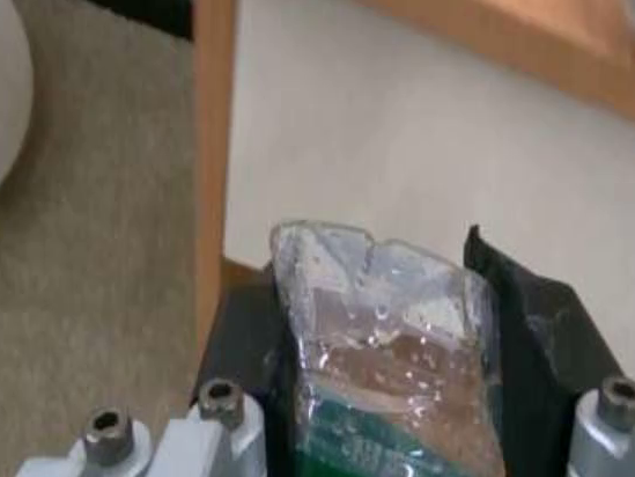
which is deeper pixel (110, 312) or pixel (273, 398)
Pixel (110, 312).
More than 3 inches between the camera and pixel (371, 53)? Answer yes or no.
Yes.
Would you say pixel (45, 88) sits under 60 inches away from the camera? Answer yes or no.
Yes.
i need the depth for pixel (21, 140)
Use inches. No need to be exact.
21 inches.
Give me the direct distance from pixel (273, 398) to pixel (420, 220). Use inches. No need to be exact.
6 inches.
